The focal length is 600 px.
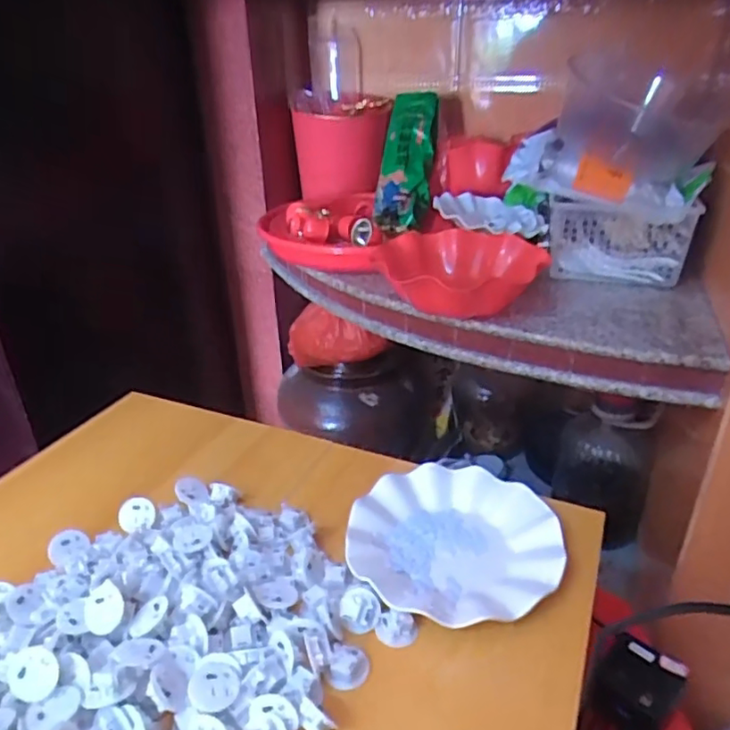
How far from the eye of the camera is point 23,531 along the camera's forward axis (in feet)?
1.924

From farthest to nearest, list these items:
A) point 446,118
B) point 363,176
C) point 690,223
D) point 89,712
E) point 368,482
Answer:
1. point 363,176
2. point 446,118
3. point 690,223
4. point 368,482
5. point 89,712

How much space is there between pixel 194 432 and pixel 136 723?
375 millimetres

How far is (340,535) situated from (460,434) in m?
0.845

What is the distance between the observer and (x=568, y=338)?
2.359ft

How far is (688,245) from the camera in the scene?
31.90 inches

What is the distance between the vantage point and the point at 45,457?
65.4cm

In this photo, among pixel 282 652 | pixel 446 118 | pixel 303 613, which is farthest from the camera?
pixel 446 118

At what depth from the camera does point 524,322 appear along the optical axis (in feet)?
2.464

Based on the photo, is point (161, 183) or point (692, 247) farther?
point (161, 183)

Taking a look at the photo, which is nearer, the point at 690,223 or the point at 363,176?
the point at 690,223

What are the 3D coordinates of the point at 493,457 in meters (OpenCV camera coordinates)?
(0.284, 0.205, 1.333)

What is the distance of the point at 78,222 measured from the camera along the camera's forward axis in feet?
3.958

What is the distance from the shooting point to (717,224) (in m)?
0.804

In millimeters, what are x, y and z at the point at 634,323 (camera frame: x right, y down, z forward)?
(340, -52, 759)

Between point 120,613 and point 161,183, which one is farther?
point 161,183

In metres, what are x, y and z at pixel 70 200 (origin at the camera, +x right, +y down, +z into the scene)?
(-0.568, -0.317, 1.157)

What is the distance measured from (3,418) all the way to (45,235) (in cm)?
48.9

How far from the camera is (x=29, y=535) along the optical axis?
1.920 feet

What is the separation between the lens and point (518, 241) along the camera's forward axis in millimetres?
861

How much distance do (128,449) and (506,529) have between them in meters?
0.425

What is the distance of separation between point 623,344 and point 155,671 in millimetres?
582

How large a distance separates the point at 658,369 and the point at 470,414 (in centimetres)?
69.0
